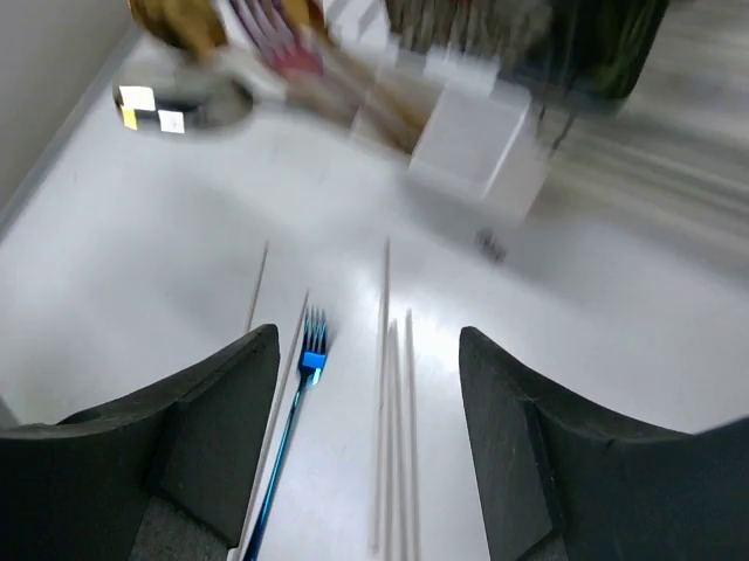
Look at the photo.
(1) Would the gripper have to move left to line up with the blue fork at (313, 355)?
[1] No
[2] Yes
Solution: [2]
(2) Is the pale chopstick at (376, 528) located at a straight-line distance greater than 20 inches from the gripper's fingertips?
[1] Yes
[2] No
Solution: [2]
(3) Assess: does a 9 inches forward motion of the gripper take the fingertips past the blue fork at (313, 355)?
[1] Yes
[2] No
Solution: [1]
